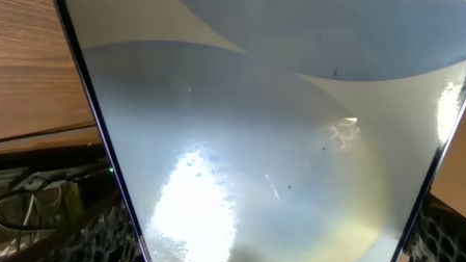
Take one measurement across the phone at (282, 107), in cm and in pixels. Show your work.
Actual size ≈ 7.8 cm
Edges: (91, 107), (465, 107)
Size in the image = 465 - 91 = 374 px
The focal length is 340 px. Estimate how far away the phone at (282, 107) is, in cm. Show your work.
Distance = focal length · actual size / size in the image = 340 · 7.8 / 374 = 7.1 cm
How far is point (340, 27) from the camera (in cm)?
6.1
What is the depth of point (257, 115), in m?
0.072
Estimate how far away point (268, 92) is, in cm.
6.9
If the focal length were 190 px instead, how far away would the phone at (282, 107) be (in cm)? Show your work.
Distance = focal length · actual size / size in the image = 190 · 7.8 / 374 = 4.0 cm
